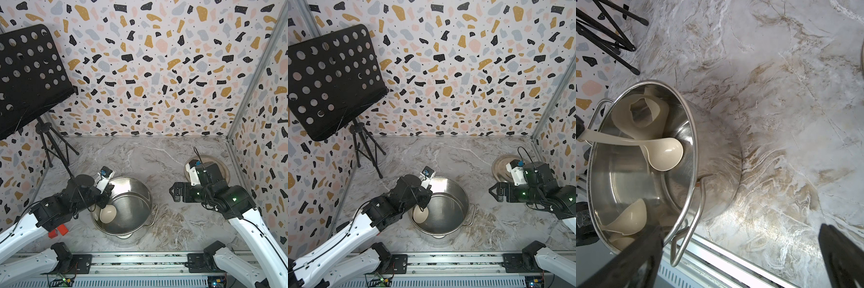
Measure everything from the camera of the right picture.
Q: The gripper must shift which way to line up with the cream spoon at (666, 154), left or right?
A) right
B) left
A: B) left
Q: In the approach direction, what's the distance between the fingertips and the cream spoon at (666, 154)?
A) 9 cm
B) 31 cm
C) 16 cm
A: B) 31 cm
